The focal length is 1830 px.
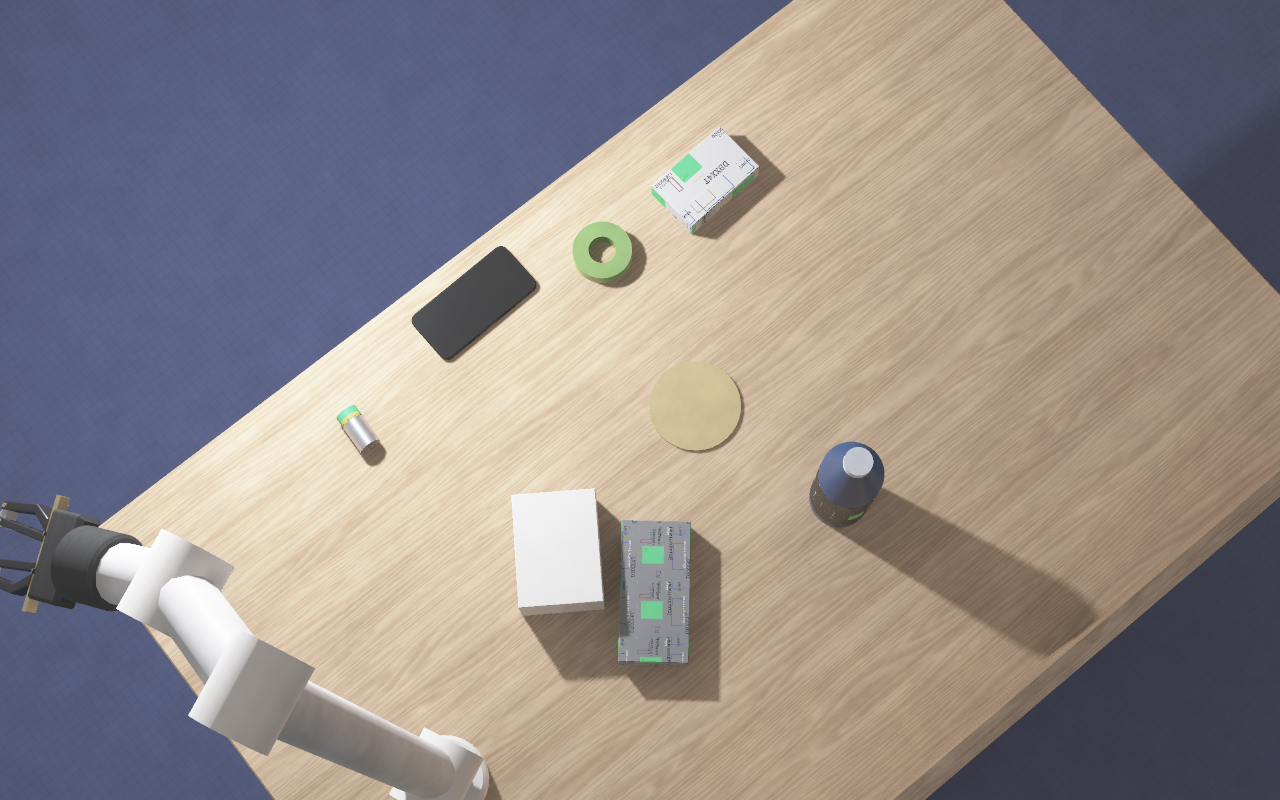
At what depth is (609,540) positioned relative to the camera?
2055 mm

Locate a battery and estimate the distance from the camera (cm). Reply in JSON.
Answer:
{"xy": [358, 429], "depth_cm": 206.0}

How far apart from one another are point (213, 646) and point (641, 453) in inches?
28.65

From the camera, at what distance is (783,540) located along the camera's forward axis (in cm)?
205.4

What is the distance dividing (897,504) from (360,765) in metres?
0.72

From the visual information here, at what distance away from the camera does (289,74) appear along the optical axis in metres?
3.06

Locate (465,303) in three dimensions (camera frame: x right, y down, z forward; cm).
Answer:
(-20.1, -11.1, 211.3)

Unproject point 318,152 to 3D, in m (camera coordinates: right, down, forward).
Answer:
(-0.531, -0.409, 3.026)

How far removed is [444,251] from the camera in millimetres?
2984

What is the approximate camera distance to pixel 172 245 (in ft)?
9.81

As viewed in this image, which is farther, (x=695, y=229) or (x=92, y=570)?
(x=695, y=229)

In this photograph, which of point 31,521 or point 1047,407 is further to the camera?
point 31,521

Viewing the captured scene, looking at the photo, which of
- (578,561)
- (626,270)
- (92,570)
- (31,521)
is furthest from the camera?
(31,521)

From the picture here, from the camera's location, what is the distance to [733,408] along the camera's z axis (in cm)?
208.6

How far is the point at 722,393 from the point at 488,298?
11.49 inches

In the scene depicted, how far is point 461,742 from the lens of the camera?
196.7 centimetres

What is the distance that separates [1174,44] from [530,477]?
1.58 m

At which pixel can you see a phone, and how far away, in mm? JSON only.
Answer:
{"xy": [474, 302], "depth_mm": 2113}

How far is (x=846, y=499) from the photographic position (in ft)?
6.29
